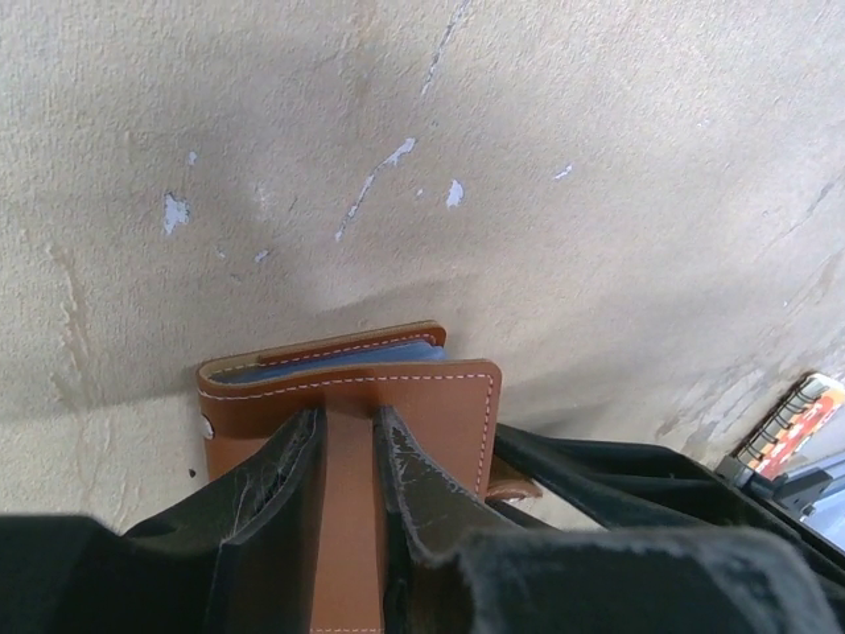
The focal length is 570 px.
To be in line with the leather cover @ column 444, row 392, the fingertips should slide 2.6 centimeters to the right.
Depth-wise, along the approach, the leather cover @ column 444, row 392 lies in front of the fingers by 0.6 centimeters.
